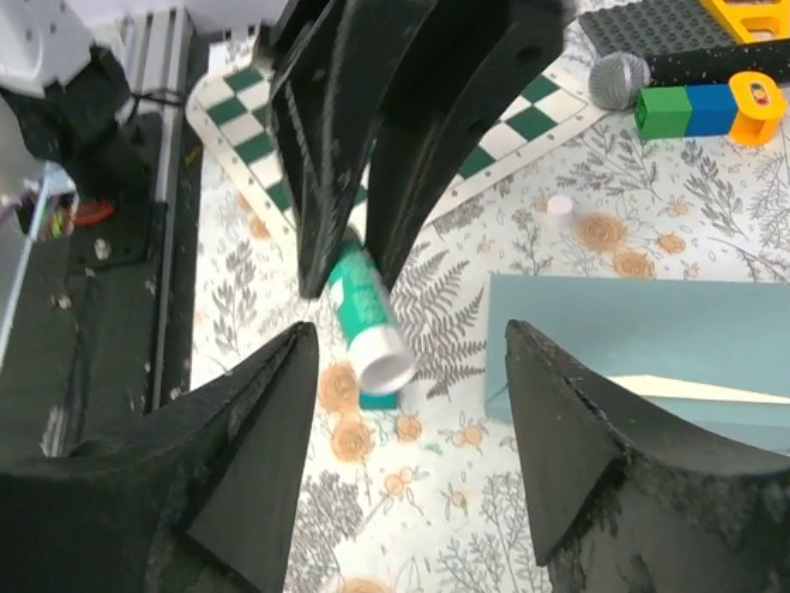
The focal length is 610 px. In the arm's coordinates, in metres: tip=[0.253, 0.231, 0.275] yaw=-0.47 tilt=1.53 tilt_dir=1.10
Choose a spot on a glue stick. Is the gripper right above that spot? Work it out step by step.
Glue stick: at (380, 356)
Spot straight below the gripper: (468, 567)
Error right in the picture ≈ -0.014 m
Error up in the picture ≈ 0.015 m
Picture right, in the arm's axes = (cos(yaw), sin(yaw)) = (cos(-0.47), sin(-0.47)) = (0.892, -0.453)
Picture up, in the arm's axes = (-sin(yaw), cos(yaw)) = (0.453, 0.892)
Move = error right · picture right + error up · picture up = -0.014 · (0.892, -0.453) + 0.015 · (0.453, 0.892) = (-0.006, 0.020) m
Target = tip + move = (0.253, 0.231) + (-0.006, 0.020) = (0.247, 0.251) m
Distance to move = √((-0.006)² + 0.020²) = 0.021 m
Lined up (within 0.02 m)? 0.021 ≥ 0.02, so no
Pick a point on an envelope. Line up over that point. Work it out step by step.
Envelope: at (691, 331)
Spot straight below the gripper: (468, 567)
Error right in the picture ≈ 0.168 m
Error up in the picture ≈ 0.149 m
Picture right, in the arm's axes = (cos(yaw), sin(yaw)) = (cos(-0.47), sin(-0.47)) = (0.892, -0.453)
Picture up, in the arm's axes = (-sin(yaw), cos(yaw)) = (0.453, 0.892)
Move = error right · picture right + error up · picture up = 0.168 · (0.892, -0.453) + 0.149 · (0.453, 0.892) = (0.217, 0.057) m
Target = tip + move = (0.253, 0.231) + (0.217, 0.057) = (0.470, 0.288) m
Distance to move = √(0.217² + 0.057²) = 0.224 m
Lined up before the move (within 0.02 m)? 0.224 ≥ 0.02, so no
